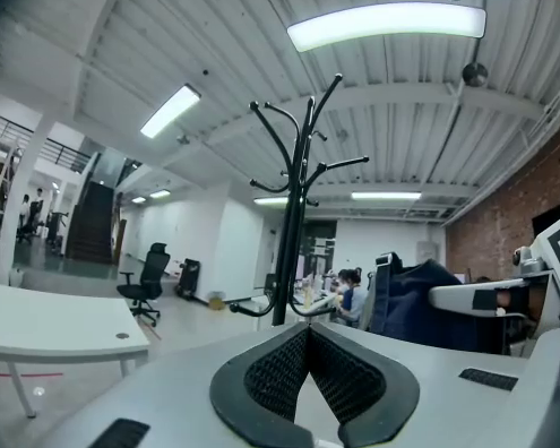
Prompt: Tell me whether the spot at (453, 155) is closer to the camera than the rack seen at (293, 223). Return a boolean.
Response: False

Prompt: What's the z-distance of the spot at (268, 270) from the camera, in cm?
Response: About 480.9 centimetres.

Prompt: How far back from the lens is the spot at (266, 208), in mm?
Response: About 4810 millimetres.

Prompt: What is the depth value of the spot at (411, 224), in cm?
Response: About 354.5 centimetres.

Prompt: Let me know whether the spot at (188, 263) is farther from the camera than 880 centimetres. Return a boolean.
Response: False

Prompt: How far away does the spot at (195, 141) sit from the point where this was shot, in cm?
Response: About 259.3 centimetres.

